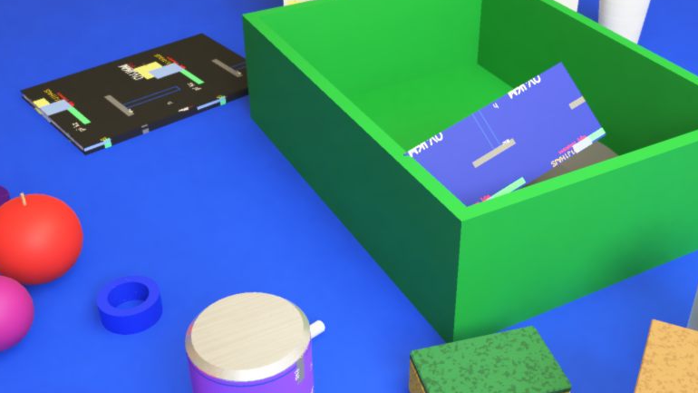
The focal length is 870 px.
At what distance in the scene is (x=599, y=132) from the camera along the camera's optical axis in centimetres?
68.3

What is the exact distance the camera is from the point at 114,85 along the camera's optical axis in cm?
99.1

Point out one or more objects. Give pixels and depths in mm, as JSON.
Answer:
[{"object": "sponge", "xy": [489, 377], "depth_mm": 577}, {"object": "box", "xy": [511, 139], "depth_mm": 669}]

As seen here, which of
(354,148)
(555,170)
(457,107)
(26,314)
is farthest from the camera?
(457,107)

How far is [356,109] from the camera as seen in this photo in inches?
28.00

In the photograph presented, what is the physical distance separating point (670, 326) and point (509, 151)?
0.20m

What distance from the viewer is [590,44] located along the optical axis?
847 mm

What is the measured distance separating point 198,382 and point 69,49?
0.71 metres

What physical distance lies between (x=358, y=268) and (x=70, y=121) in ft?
1.27

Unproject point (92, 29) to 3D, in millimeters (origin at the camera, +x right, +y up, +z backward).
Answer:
(-336, 219, -1143)

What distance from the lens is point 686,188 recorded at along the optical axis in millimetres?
689

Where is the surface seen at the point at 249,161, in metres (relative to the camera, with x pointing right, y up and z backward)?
(-0.100, 0.036, -0.872)

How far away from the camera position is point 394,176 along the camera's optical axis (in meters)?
0.66

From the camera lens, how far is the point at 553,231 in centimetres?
63.5

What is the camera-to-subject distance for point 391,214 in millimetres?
682

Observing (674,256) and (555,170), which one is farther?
(555,170)

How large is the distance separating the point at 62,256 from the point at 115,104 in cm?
30.0
